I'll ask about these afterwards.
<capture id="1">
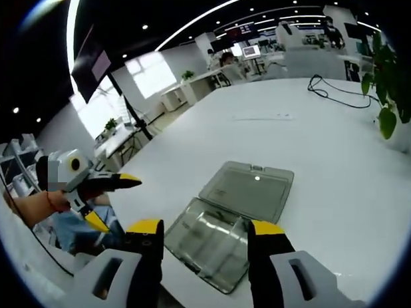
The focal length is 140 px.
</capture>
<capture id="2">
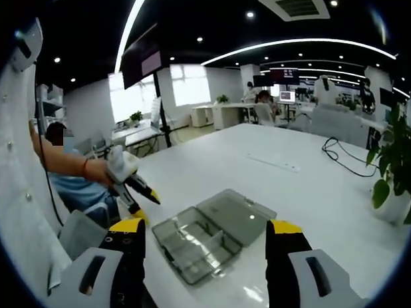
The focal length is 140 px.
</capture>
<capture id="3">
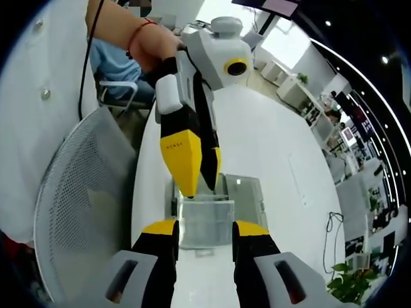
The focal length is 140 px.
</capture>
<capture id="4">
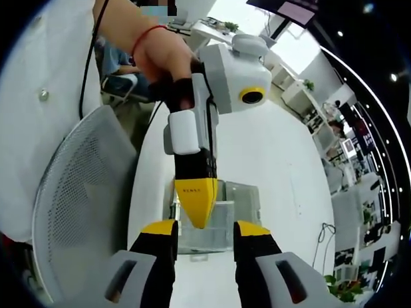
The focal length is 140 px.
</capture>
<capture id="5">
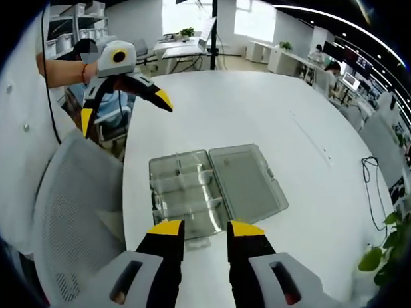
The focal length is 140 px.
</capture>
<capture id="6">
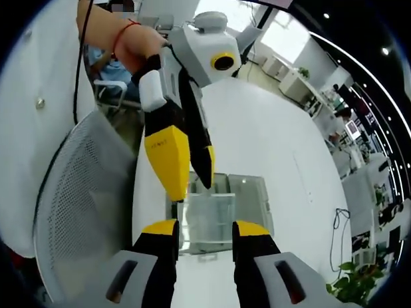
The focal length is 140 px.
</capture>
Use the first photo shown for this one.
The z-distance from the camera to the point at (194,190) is 0.35 m.
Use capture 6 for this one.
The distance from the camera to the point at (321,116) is 1.49 m.
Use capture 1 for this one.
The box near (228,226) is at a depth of 0.24 m.
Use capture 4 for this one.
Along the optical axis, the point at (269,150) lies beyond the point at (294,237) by 0.16 m.
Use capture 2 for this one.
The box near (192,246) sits 0.26 m from the camera.
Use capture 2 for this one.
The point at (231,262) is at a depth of 0.21 m.
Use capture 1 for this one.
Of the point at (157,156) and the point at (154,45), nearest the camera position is the point at (157,156).
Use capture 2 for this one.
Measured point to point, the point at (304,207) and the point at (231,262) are 0.24 m apart.
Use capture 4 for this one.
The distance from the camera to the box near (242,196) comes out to 0.34 m.
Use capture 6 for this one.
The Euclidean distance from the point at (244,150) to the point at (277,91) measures 3.64 m.
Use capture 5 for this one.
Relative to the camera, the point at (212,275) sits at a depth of 0.17 m.
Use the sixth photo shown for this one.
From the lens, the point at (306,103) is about 3.23 m away.
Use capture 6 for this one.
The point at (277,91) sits 3.13 m from the camera.
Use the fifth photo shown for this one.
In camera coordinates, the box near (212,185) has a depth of 0.26 m.
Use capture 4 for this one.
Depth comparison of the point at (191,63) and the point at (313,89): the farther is the point at (313,89).
